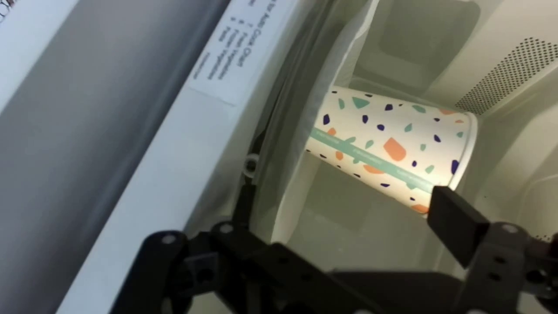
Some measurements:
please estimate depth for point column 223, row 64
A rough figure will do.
14 cm

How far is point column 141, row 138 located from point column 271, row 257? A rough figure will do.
10 cm

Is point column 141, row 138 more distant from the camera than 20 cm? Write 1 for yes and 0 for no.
0

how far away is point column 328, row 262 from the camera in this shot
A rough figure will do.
42 cm

